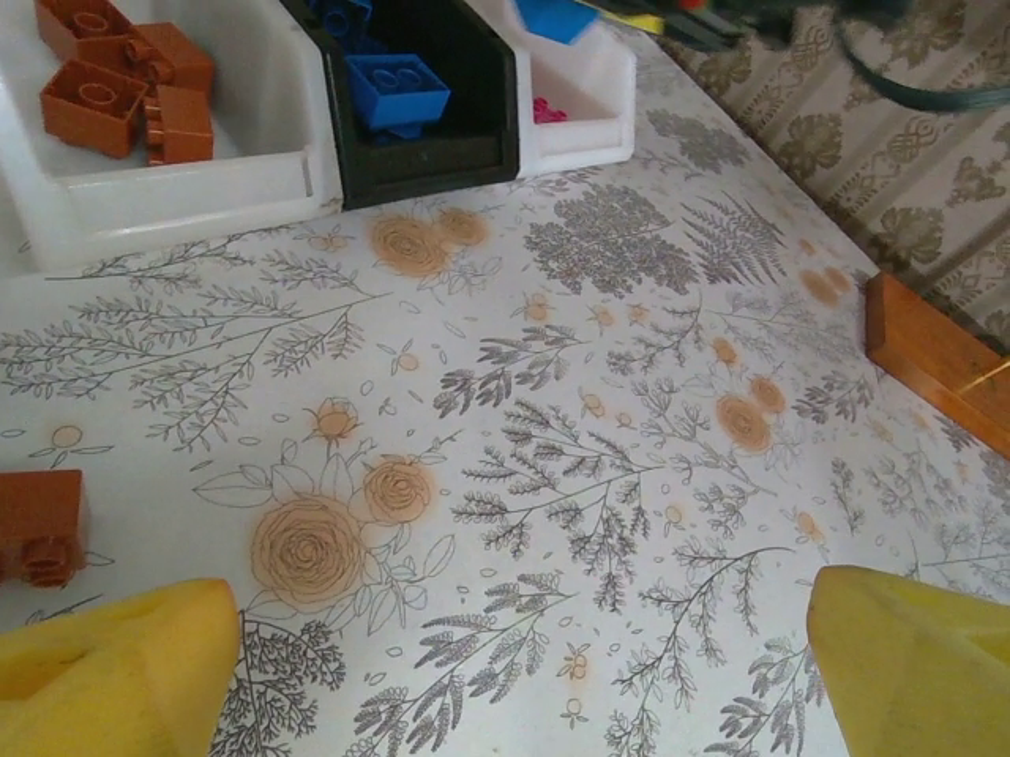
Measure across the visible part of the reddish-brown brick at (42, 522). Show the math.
True span: about 3.3 cm
Opposite edges: (42, 470), (42, 585)
Span in the image = 585 - 470 = 115 px
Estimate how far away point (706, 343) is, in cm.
39.8
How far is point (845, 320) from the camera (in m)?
0.504
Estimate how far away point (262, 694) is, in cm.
18.8
